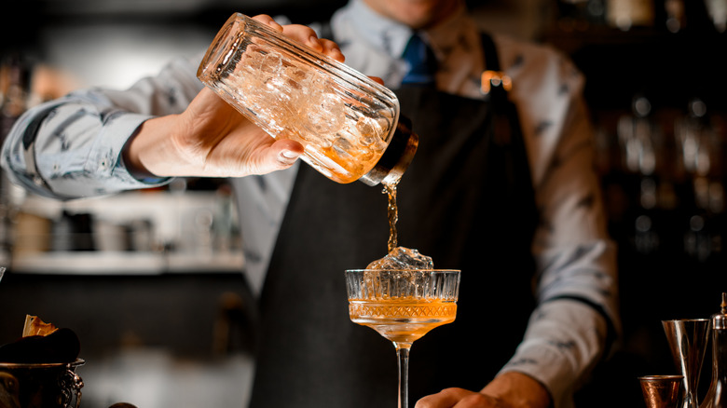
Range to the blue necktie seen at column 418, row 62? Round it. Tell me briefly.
I'd estimate 126 cm.
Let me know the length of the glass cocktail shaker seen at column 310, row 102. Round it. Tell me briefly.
My estimate is 19 cm.
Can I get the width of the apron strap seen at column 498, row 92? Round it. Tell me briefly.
Approximately 4 cm.
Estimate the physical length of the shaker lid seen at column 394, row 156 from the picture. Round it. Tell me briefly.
It comes to about 6 cm.
